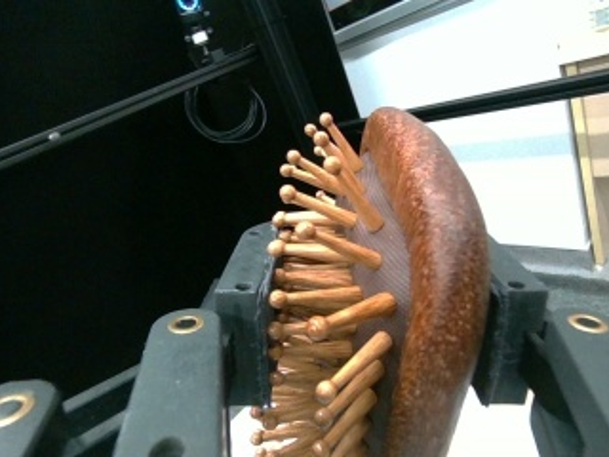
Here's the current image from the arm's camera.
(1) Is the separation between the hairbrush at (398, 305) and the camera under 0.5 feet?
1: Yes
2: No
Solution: 1: Yes
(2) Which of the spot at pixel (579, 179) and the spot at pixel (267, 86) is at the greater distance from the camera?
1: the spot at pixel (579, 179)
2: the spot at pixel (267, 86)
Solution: 2: the spot at pixel (267, 86)
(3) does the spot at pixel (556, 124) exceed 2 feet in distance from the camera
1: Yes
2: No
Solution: 1: Yes
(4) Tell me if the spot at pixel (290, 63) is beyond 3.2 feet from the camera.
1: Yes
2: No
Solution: 1: Yes
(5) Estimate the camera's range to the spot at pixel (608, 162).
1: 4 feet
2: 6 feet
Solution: 1: 4 feet
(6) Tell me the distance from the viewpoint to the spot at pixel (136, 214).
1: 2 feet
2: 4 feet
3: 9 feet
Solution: 2: 4 feet
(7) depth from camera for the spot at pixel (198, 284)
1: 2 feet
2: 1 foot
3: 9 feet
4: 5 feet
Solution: 4: 5 feet
